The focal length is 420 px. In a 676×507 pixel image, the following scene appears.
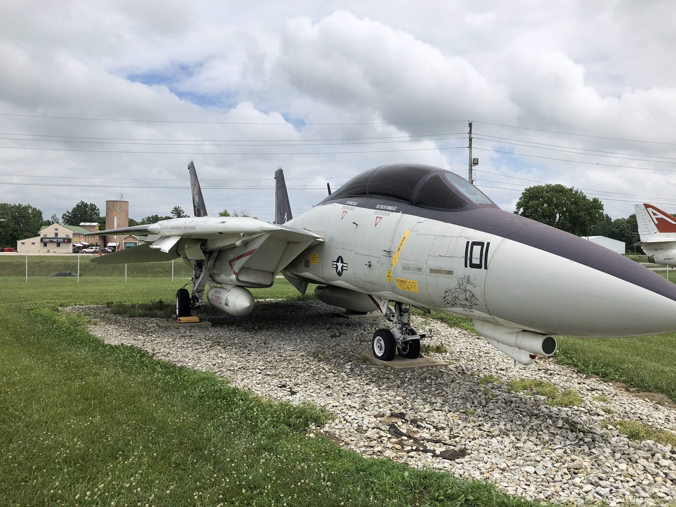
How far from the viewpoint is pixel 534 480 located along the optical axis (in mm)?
3412

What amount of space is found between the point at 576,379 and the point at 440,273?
329cm

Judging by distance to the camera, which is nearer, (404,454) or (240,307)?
(404,454)

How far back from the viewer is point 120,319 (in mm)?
11156

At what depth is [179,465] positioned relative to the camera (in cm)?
337

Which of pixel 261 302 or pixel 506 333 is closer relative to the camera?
pixel 506 333

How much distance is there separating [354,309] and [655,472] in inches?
241

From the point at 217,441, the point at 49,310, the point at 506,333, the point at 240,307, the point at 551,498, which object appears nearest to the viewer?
the point at 551,498

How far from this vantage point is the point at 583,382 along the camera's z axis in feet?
20.6

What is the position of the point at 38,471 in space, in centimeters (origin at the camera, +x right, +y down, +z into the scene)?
(-224, 163, 318)

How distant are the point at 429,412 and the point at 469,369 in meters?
2.12

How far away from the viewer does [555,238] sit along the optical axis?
4137mm

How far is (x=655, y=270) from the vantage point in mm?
34000

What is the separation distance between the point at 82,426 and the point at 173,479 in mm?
1383

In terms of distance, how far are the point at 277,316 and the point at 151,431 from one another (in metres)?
7.69

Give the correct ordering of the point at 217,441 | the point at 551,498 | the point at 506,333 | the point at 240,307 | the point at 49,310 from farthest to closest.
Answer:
the point at 49,310
the point at 240,307
the point at 506,333
the point at 217,441
the point at 551,498

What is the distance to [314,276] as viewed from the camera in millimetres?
7707

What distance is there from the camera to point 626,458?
150 inches

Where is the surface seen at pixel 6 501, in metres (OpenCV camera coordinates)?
(-2.20, 1.64, 2.81)

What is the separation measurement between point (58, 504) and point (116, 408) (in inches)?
68.1

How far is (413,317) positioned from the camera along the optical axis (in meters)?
11.3

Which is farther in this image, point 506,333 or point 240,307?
point 240,307

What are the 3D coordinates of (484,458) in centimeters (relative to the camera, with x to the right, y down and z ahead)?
(130, 182, 377)
